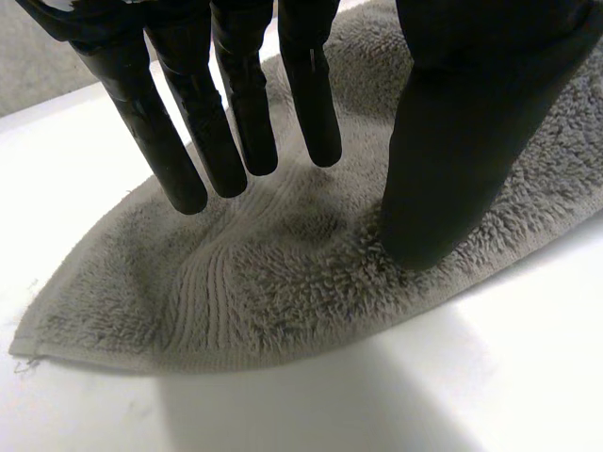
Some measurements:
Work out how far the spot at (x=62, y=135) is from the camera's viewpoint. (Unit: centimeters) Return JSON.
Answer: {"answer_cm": 42.0}
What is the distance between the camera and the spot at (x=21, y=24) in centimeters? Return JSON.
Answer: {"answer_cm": 55.5}
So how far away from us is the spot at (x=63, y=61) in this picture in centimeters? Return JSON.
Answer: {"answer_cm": 59.7}
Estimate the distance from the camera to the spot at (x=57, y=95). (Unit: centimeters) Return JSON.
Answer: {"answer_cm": 61.2}
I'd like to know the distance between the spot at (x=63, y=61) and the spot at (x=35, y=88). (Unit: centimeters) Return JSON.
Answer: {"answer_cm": 6.2}
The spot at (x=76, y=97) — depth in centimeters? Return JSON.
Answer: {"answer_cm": 57.2}
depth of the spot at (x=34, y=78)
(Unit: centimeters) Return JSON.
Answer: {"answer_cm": 58.9}
